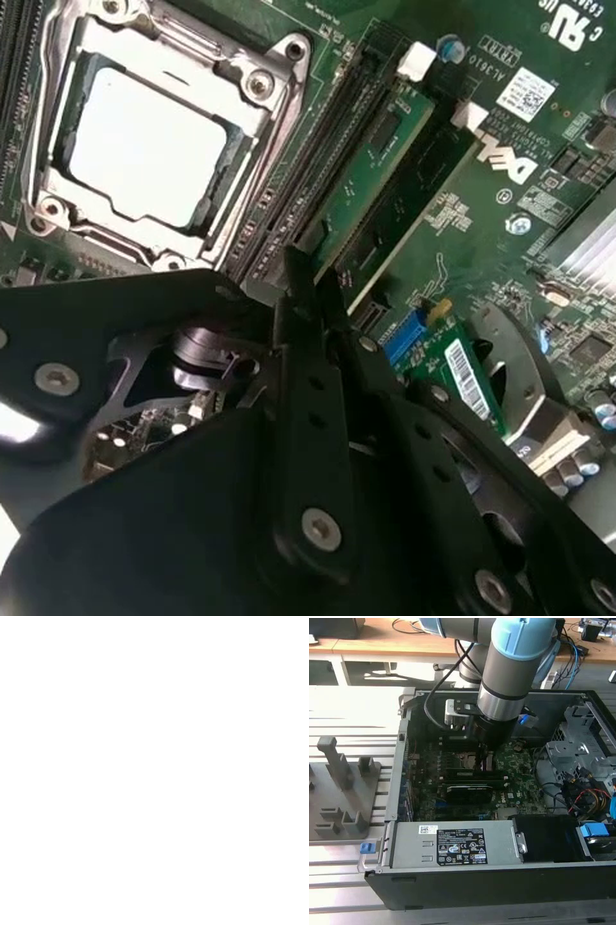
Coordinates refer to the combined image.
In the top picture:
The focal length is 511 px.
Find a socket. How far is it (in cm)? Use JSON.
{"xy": [145, 142], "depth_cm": 16.0}
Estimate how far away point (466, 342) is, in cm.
16.1
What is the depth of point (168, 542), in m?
0.06
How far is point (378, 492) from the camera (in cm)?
8.6
